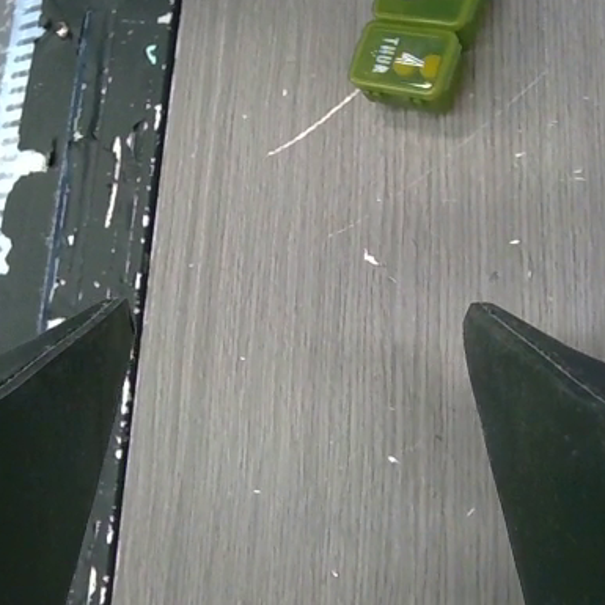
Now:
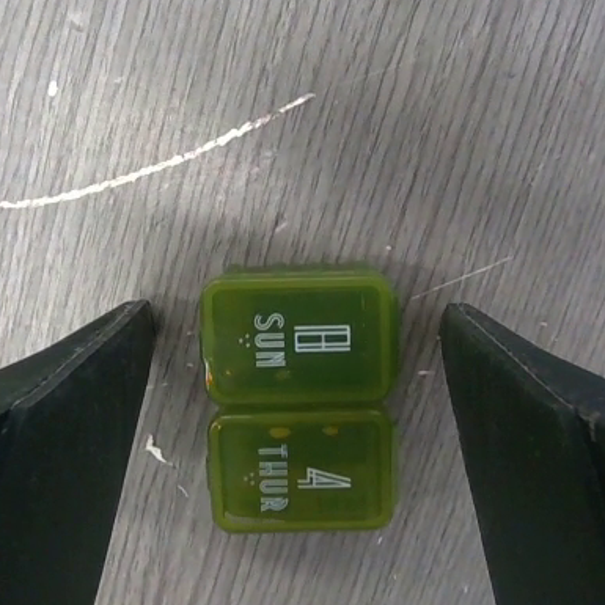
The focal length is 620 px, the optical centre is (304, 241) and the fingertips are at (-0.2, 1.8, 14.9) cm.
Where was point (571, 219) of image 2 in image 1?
[576, 35]
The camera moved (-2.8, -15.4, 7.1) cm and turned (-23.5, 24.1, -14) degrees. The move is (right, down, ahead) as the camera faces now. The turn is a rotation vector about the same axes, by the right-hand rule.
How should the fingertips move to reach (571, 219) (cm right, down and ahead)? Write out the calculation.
Same point in image 1: (576, 35)
Lens distortion: small
Without the rotation = (576, 35) rotated by (23.5, -24.1, 14) degrees = (404, -209)
Parallax in y = -209 - 219 = -428 px
Pixels from centre = -209 - 241 = -450 px
Depth = (focal length · move down - pixels from centre · move ahead) / parallax = (620 · (-15.4) - (-450) · 7.1) / (-428) = (-9548 - (-3195)) / (-428) = -6353 / (-428) = 14.8 cm
Right of the camera = (x - centre x) · depth / focal length = (571 - 304) · 14.8 / 620 = 6.4 cm
Down from the camera = (y - centre y) · depth / focal length = (219 - 241) · 14.8 / 620 = -0.5 cm
Offset = (right, down, depth) - fingertips = (6.4, -0.5, 14.8) - (-0.2, 1.8, 14.9) = (6.6, -2.3, -0.1) cm
Between the fingers? no
